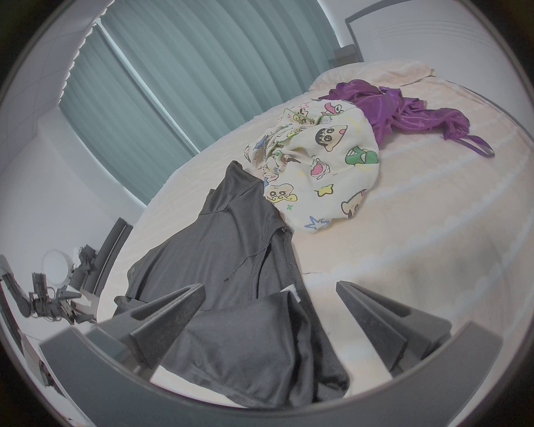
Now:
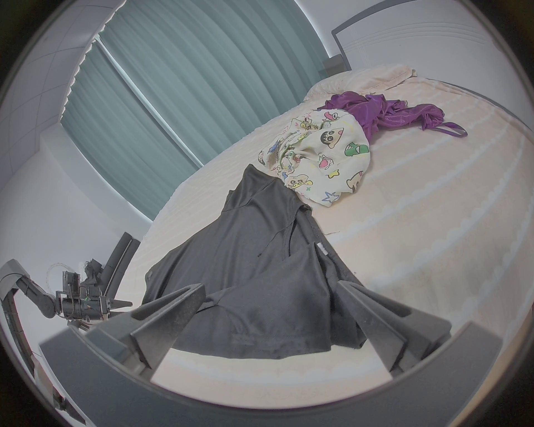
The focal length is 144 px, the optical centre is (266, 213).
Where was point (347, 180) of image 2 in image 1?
[342, 202]
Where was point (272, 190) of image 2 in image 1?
[252, 198]
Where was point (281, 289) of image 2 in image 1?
[240, 331]
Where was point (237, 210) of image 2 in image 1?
[214, 215]
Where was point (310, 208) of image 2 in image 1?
[291, 231]
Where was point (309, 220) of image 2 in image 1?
[285, 249]
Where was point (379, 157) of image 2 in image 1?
[390, 168]
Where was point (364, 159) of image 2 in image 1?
[370, 172]
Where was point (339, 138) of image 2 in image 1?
[340, 138]
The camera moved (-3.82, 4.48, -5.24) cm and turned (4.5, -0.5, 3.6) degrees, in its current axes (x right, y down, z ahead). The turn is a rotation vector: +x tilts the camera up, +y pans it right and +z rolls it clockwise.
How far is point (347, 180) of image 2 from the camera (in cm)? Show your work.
Match in image 1: (342, 202)
Lens distortion: too large to triangulate
Depth by eye ≈ 20.2 cm
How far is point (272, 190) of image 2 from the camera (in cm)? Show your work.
Match in image 1: (252, 198)
Lens distortion: small
Without the rotation = (252, 198) rotated by (-4.5, 0.5, -3.6) degrees = (253, 210)
Disparity in y = 210 − 190 = 20 px
Pixels from centre = 210 − 213 = -3 px
Depth = (focal length × move down − pixels from centre × move ahead) / disparity = (144 × 4.48 − (-3) × (-5.24)) / 20 = (645.12 − 15.72) / 20 = 629.4 / 20 = 31.5 cm
